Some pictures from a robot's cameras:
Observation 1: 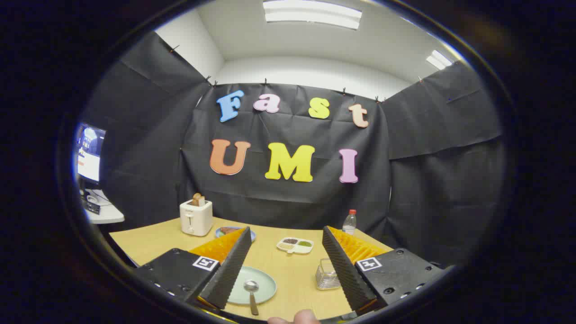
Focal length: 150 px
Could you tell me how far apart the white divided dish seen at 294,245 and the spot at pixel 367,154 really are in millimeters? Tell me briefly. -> approx 1015 mm
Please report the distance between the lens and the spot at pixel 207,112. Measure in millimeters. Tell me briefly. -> It's about 1077 mm away.
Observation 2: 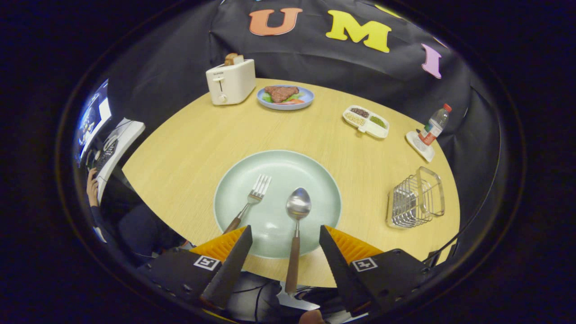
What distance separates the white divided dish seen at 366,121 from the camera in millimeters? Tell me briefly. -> Roughly 406 mm.
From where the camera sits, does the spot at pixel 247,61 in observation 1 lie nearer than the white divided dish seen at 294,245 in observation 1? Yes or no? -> no
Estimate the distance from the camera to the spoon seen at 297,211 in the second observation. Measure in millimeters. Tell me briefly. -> That's 216 mm.
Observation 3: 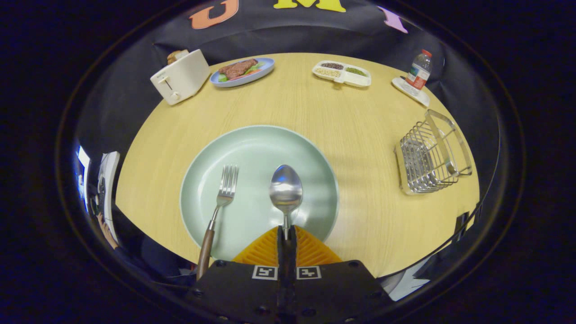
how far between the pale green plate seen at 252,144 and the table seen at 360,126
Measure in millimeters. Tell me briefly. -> Somewhere around 186 mm.
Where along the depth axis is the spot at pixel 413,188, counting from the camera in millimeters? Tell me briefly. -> It's 144 mm away.
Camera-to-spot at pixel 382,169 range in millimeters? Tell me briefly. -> I'd say 190 mm.
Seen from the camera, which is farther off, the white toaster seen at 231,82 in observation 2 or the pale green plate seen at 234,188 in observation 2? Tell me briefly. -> That's the white toaster.
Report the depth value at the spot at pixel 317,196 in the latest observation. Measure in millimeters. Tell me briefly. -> Roughly 167 mm.
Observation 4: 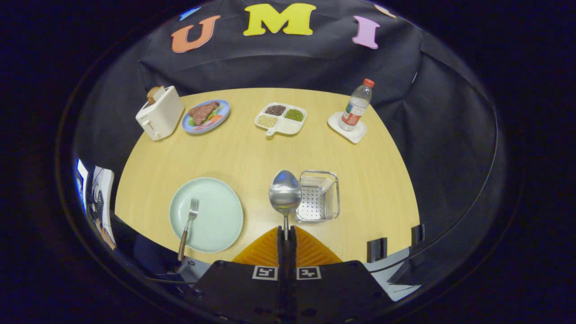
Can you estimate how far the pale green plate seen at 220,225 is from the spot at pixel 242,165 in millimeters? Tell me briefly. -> That's roughly 191 mm.
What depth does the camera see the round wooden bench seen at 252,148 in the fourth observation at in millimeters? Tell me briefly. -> That's 412 mm.
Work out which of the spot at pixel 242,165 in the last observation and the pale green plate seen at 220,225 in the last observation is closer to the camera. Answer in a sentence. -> It's the pale green plate seen at 220,225 in the last observation.
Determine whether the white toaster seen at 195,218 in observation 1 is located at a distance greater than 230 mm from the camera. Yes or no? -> yes
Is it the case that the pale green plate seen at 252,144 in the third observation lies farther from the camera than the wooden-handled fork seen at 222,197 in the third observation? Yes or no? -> yes
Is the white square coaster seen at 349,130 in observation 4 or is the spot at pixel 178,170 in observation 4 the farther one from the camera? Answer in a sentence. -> I'd go with the white square coaster seen at 349,130 in observation 4.
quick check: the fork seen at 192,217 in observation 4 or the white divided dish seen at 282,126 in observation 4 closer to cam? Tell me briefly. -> Should be the fork.
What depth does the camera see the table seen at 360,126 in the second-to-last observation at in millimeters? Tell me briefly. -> Its depth is about 229 mm.
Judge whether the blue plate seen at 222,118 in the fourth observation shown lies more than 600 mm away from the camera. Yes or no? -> no
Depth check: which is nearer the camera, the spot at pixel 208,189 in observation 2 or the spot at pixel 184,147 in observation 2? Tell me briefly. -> The spot at pixel 208,189 in observation 2 is closest.
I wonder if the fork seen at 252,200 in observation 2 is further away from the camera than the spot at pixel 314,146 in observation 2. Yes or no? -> no
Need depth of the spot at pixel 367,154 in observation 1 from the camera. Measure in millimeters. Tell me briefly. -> I'd say 1138 mm.
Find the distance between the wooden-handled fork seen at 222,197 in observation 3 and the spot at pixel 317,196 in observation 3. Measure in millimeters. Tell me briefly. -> 120 mm
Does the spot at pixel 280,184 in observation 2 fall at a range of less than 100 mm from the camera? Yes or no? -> no
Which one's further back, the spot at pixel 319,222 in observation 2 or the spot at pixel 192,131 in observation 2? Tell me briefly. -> My answer is the spot at pixel 192,131 in observation 2.
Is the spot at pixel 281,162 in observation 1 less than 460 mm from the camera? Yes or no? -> no
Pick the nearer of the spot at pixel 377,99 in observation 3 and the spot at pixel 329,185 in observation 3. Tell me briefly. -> The spot at pixel 329,185 in observation 3 is closest.
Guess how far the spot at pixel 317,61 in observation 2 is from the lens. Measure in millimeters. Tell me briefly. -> Maybe 586 mm.
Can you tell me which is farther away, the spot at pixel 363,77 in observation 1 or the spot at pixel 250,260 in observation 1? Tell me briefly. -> The spot at pixel 363,77 in observation 1 is further away.
